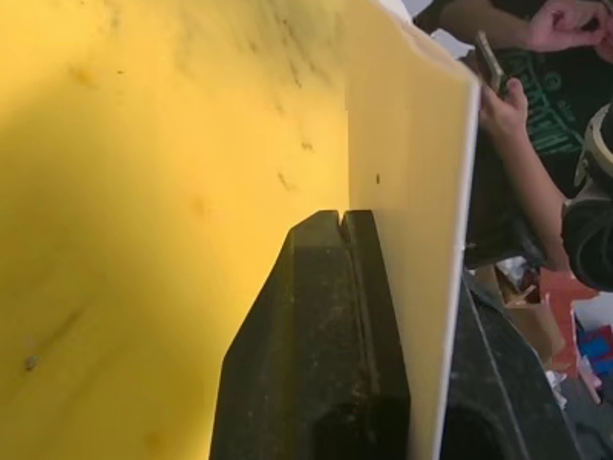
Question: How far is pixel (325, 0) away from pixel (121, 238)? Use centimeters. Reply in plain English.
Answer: The distance of pixel (325, 0) from pixel (121, 238) is about 24.5 centimeters.

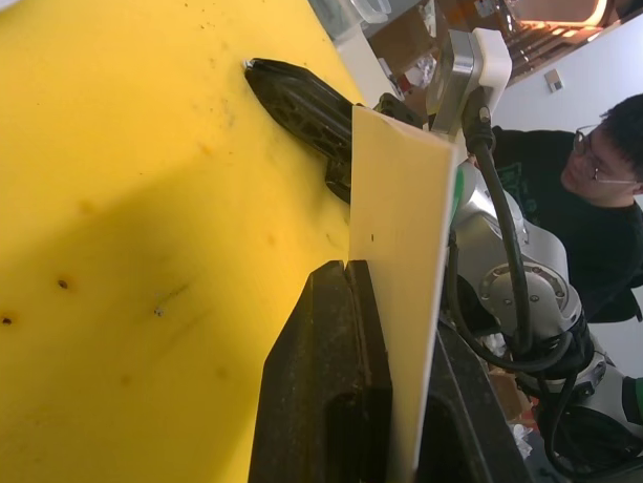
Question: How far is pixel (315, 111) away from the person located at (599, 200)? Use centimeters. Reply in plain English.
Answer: The distance of pixel (315, 111) from the person located at (599, 200) is about 84.9 centimeters.

